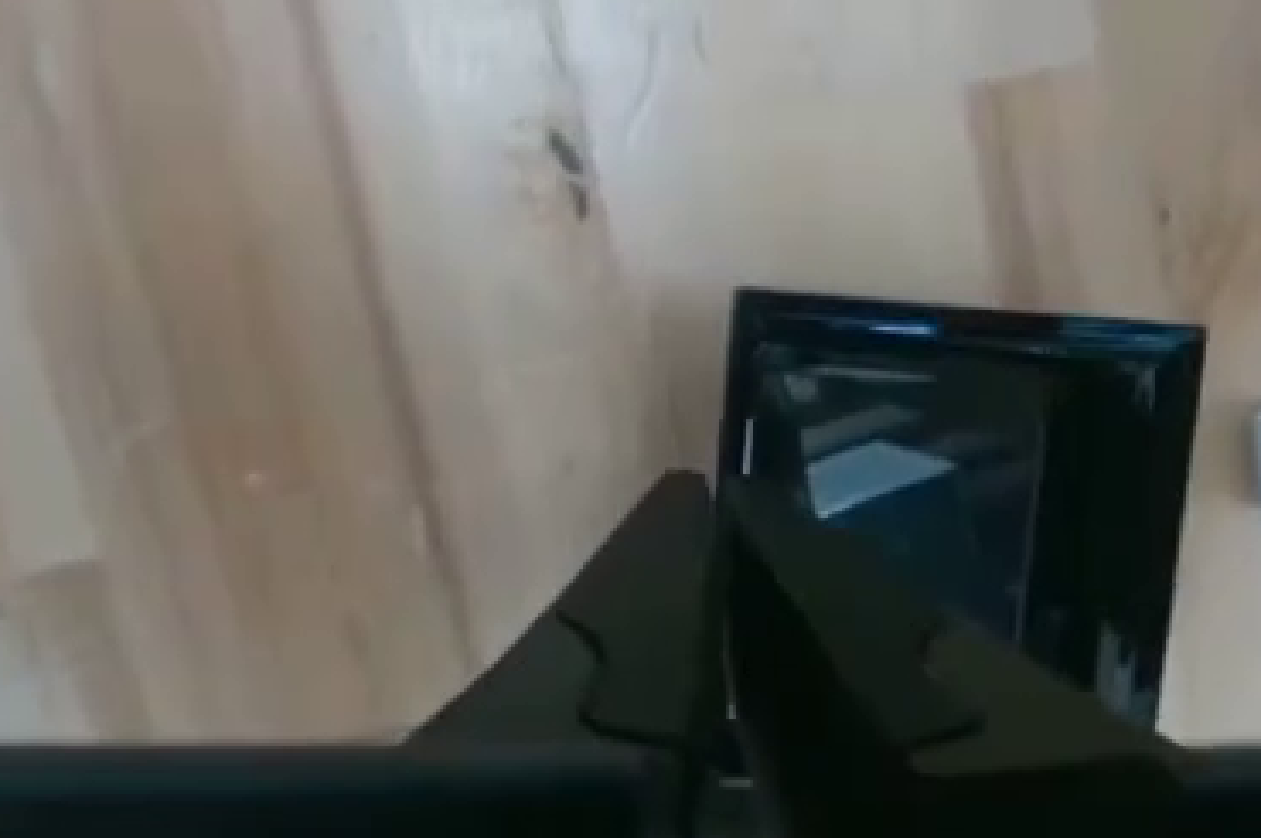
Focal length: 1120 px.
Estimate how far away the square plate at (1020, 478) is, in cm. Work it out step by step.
True size ~ 5.4 cm
Edge pixels: (717, 465), (1180, 526)
Size in the image = sqrt((1180 - 717)**2 + (526 - 465)**2) = 467 px
Distance = focal length * true size / size in the image = 1120 * 5.4 / 467 = 13.0 cm
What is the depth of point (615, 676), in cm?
6.6
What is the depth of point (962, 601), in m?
0.127
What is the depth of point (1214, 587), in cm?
15.7
